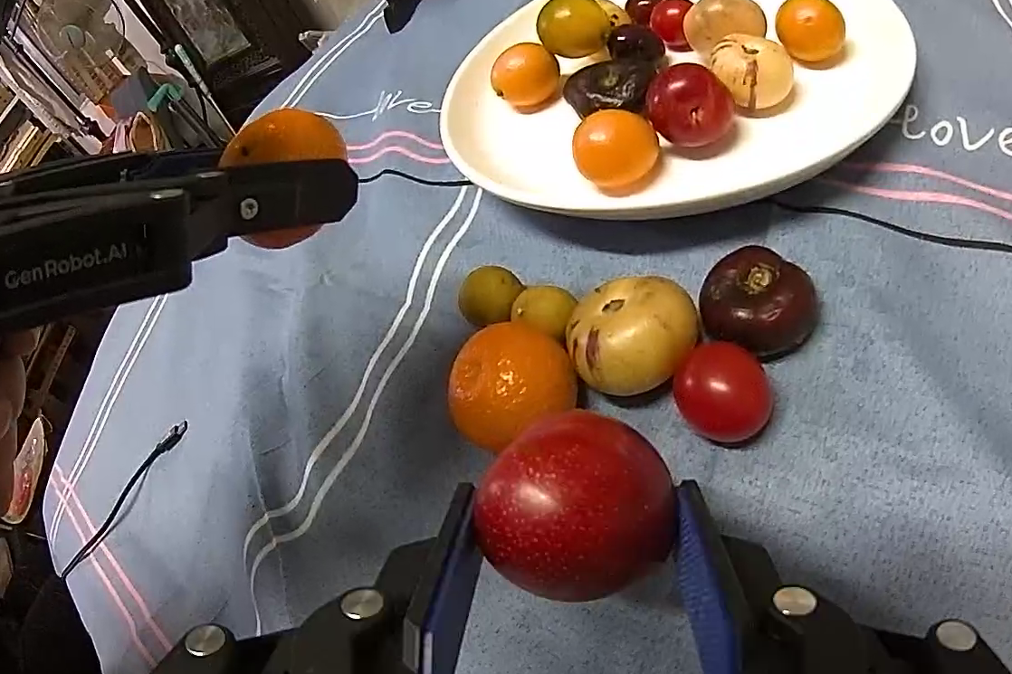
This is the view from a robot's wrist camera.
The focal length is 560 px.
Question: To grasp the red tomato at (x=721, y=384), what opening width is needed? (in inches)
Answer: It's about 1.3 inches across.

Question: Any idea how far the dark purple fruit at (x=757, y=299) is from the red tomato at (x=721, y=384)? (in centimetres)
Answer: ~3.5 centimetres

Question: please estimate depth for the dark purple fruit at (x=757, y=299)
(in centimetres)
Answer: Around 17.8 centimetres.

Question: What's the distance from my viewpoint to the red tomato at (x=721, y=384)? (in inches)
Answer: Maybe 6.4 inches.

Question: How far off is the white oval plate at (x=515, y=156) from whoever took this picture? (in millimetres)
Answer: Estimated at 275 millimetres.

